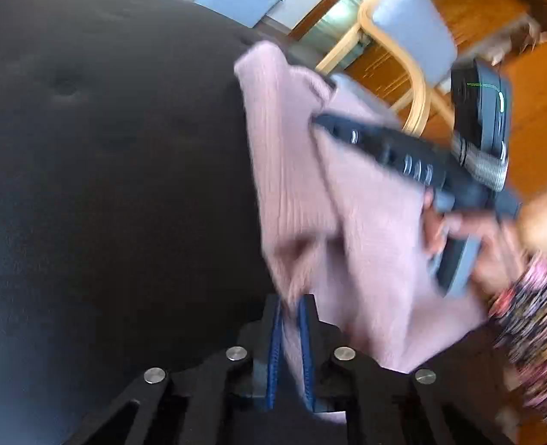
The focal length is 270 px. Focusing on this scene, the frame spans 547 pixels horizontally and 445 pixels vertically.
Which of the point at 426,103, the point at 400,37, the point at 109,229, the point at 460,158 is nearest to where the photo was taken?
the point at 109,229

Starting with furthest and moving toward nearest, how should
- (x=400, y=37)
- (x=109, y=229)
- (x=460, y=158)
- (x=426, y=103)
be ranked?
(x=400, y=37), (x=426, y=103), (x=460, y=158), (x=109, y=229)

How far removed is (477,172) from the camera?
0.388 ft

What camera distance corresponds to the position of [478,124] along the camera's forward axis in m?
0.11

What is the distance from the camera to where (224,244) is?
13.4 cm

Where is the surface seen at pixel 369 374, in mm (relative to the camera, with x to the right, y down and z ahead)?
(25, 41, 60)

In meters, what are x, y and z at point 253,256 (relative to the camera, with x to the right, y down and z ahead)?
(-0.011, 0.018, 0.140)

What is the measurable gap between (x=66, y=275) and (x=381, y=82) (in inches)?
97.27

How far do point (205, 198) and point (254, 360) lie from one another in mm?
92

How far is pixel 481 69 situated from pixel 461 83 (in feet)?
0.06

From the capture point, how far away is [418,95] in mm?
406

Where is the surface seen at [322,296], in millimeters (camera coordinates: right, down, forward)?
(24, 37, 126)

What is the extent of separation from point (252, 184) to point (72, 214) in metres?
0.11

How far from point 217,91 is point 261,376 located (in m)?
0.20

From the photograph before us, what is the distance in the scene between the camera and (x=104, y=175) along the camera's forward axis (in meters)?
0.11

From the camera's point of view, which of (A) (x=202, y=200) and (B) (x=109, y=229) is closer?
(B) (x=109, y=229)

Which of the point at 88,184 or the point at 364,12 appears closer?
the point at 88,184

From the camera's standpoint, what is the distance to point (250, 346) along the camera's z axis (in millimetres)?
78

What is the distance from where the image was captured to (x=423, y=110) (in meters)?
0.41

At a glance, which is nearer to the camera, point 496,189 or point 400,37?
point 496,189

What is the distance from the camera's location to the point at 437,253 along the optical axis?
0.592ft

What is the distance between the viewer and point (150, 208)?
0.386ft

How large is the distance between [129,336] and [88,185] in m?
0.07
